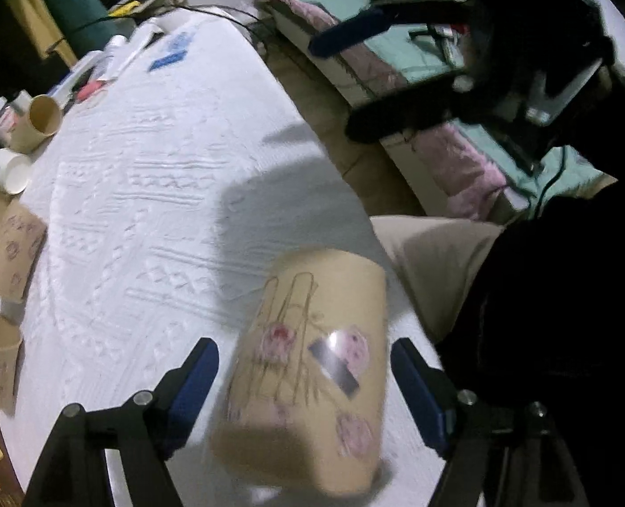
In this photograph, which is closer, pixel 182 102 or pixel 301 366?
pixel 301 366

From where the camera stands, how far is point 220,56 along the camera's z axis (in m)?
0.24

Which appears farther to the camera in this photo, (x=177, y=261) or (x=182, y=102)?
(x=182, y=102)

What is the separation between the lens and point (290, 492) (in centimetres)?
10.8

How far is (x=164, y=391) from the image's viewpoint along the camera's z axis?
0.07 m

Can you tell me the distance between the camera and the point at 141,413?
0.06 meters

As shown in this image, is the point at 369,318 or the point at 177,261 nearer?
the point at 369,318

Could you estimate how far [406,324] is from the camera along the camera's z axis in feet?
0.46

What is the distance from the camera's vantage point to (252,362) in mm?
81

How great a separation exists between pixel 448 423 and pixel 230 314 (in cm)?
12.0

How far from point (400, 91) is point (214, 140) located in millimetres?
156

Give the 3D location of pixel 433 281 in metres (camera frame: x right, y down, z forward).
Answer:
(0.165, 0.036, 0.344)

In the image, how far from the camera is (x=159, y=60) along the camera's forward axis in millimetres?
251

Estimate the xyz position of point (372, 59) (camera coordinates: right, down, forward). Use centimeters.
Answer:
(18.9, -59.5, 66.9)

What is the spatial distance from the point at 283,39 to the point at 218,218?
1.81m

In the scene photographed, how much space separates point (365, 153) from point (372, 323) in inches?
37.65

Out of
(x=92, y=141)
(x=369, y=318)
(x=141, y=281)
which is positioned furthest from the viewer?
(x=92, y=141)

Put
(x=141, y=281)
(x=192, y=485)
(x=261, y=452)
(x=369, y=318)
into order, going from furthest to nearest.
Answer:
(x=141, y=281) → (x=192, y=485) → (x=369, y=318) → (x=261, y=452)

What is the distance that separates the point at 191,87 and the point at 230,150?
115mm

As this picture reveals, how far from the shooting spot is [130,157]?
0.19 m

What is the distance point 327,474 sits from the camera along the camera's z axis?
6.0 centimetres

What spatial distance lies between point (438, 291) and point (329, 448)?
322mm

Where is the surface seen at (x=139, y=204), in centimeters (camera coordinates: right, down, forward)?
(-12.9, -3.9, 17.4)
